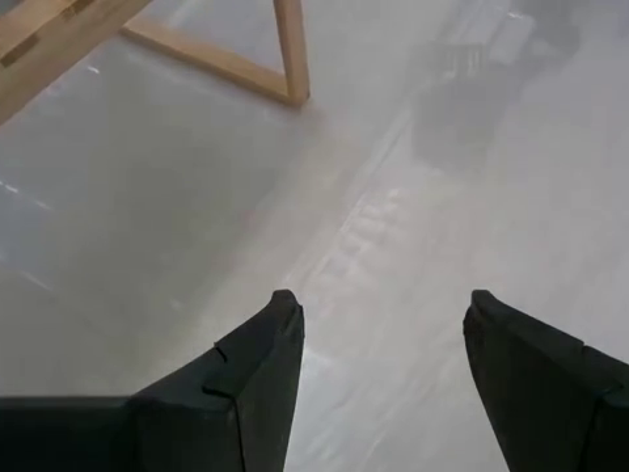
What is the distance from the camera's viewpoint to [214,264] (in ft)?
1.030

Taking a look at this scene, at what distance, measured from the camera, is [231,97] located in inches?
15.52

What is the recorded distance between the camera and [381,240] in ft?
1.045

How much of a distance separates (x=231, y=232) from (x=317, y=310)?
0.090m

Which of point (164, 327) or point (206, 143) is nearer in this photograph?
point (164, 327)

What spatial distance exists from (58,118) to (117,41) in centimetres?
10.6

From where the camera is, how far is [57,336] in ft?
0.962

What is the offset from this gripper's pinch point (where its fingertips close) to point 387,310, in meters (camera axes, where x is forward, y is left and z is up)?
(0.184, -0.033, -0.031)

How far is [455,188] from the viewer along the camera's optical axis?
33.9 cm

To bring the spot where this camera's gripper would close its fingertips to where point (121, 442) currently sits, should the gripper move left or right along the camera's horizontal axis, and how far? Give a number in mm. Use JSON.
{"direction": "left", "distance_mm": 34}

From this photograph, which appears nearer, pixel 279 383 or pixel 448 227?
pixel 279 383

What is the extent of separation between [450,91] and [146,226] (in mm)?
291

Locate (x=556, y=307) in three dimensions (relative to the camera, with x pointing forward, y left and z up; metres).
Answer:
(0.288, -0.172, -0.051)

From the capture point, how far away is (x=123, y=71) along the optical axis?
413mm

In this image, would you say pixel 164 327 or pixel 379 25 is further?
pixel 379 25

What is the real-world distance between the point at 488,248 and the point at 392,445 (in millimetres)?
156

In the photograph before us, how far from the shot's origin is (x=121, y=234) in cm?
32.9

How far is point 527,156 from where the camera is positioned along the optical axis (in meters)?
0.352

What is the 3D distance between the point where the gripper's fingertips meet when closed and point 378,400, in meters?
0.178

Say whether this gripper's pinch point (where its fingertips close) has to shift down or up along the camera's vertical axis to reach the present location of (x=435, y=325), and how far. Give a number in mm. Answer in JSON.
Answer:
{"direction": "down", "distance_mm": 41}

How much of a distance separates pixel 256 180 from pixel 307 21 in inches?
8.06

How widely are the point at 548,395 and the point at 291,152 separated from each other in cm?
31.5

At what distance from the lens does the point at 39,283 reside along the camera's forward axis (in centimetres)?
31.2

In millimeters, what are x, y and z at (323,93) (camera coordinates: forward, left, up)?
(393, -9, 131)

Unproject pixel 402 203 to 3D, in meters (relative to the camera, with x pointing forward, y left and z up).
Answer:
(0.333, -0.071, 0.025)

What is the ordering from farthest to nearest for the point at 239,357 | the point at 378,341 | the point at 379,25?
the point at 379,25, the point at 378,341, the point at 239,357

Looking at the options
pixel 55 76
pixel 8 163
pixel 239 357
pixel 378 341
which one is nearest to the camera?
pixel 239 357
